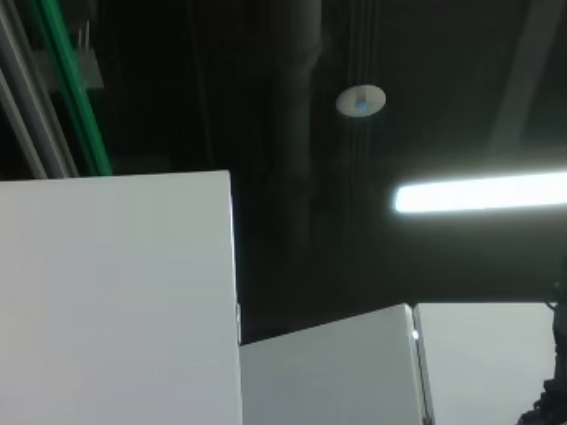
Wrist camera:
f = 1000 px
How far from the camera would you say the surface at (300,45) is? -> Around 3.24 m
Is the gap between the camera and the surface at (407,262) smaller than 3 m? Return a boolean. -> False
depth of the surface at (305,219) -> Around 4.72 m
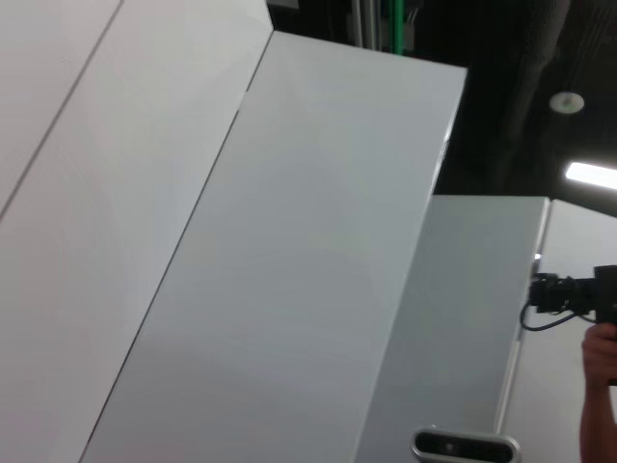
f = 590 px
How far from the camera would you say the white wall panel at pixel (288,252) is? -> Around 0.99 m
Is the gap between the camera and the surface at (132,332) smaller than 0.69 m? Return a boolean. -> False
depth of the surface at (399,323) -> Around 1.54 m
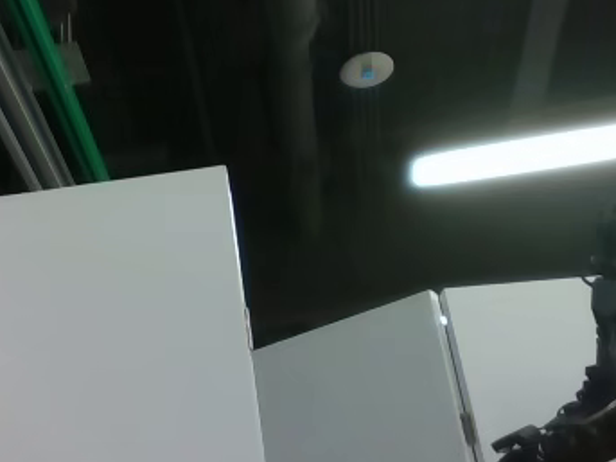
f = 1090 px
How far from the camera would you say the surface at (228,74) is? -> Around 3.78 m
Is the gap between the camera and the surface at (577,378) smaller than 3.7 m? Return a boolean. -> True
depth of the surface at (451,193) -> Around 5.10 m
